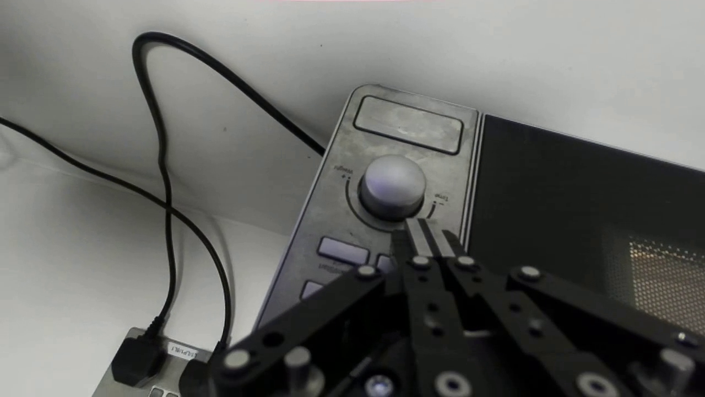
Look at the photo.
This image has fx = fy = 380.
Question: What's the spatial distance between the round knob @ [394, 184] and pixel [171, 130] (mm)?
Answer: 280

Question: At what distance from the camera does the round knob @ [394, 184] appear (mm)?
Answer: 179

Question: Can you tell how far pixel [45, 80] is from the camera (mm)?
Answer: 359

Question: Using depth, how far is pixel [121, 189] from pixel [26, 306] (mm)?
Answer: 175

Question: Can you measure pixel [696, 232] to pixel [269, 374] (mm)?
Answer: 226

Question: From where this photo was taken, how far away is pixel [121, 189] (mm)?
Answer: 521

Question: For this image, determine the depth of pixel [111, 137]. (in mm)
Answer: 415

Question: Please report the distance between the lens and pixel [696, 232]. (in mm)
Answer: 193

